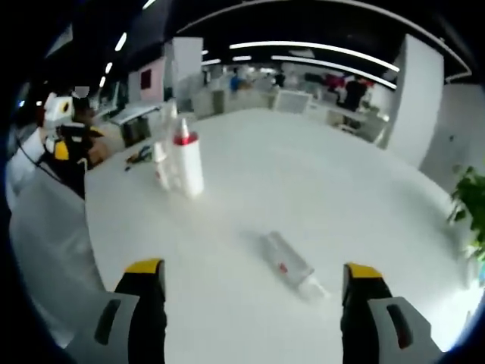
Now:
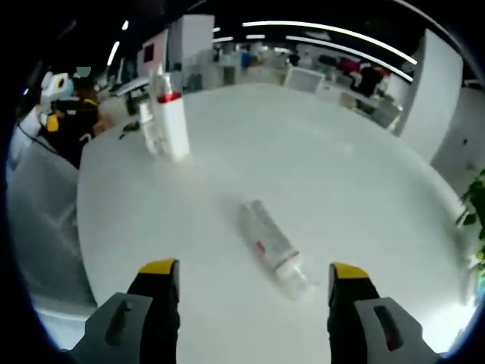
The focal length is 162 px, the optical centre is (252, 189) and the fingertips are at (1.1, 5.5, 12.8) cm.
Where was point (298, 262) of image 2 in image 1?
[316, 277]
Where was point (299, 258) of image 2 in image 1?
[316, 273]
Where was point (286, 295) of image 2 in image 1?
[309, 305]
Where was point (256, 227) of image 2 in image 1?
[277, 254]
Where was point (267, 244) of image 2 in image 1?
[289, 266]
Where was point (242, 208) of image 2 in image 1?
[262, 240]
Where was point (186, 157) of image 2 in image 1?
[201, 195]
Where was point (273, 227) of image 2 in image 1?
[292, 252]
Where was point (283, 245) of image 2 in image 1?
[301, 265]
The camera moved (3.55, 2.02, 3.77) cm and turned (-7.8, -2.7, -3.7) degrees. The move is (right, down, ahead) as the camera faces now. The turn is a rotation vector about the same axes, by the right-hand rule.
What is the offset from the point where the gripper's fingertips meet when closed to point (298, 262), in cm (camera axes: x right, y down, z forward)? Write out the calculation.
Same point in image 1: (316, 277)
Lens distortion: too large to triangulate
Depth ≈ 14.8 cm
Right of the camera ≈ 4.7 cm
Down from the camera ≈ 7.5 cm
From the fingertips = (right, down, depth) - fingertips = (4.7, 7.5, 14.8) - (1.1, 5.5, 12.8) = (3.6, 2.0, 2.0) cm
Between the fingers? no
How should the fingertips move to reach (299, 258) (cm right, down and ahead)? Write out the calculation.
Same point in image 1: (316, 273)
Lens distortion: too large to triangulate
Depth ≈ 15.1 cm
Right of the camera ≈ 4.9 cm
Down from the camera ≈ 7.1 cm
From the fingertips = (right, down, depth) - fingertips = (4.9, 7.1, 15.1) - (1.1, 5.5, 12.8) = (3.8, 1.6, 2.3) cm
Between the fingers? no
